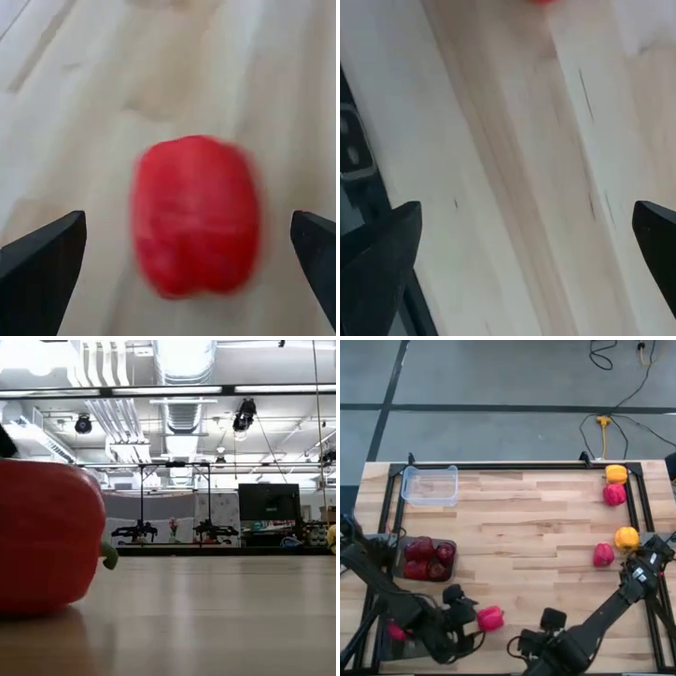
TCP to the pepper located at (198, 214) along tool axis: 5 centimetres.
